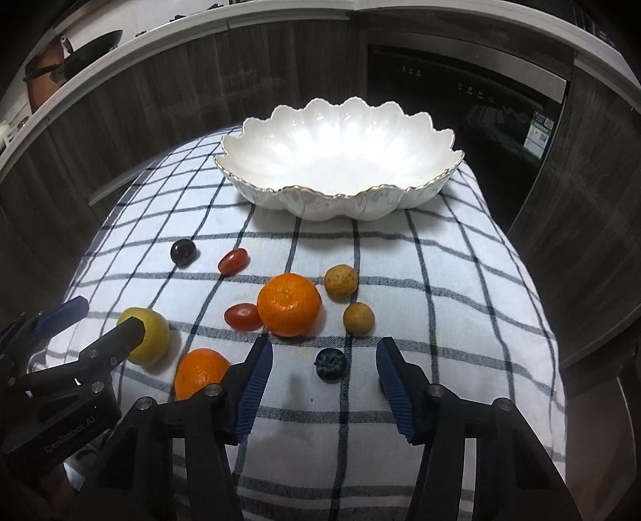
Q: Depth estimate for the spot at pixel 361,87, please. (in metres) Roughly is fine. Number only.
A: 0.64
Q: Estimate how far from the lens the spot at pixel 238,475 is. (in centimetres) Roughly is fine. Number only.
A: 11
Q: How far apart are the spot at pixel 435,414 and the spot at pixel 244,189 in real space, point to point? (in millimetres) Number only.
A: 215
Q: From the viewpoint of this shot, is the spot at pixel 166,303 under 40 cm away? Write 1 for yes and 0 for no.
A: 1
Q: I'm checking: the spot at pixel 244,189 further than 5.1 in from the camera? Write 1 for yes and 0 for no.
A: 1
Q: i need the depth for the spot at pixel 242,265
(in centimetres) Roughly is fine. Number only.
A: 22
